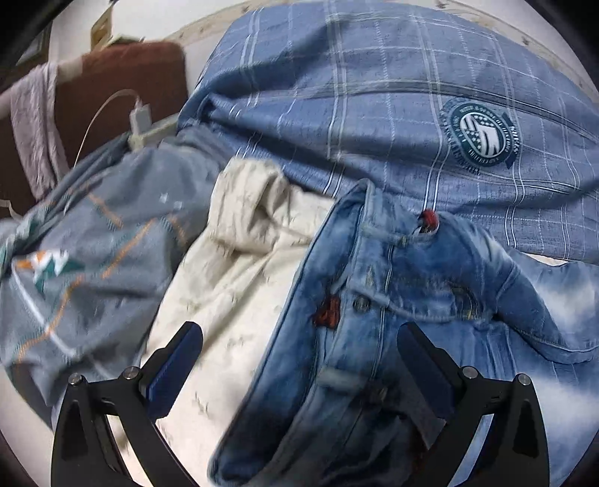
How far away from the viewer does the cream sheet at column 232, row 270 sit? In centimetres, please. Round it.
24

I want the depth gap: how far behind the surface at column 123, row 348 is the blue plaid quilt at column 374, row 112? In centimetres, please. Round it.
12

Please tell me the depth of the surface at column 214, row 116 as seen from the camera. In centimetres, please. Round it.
34

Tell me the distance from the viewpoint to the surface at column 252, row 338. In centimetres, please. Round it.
19

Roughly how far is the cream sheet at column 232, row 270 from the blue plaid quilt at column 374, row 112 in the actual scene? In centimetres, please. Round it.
30

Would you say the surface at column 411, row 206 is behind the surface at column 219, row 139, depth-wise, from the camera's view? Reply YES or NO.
NO.

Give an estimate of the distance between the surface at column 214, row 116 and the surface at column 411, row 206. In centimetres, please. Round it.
37

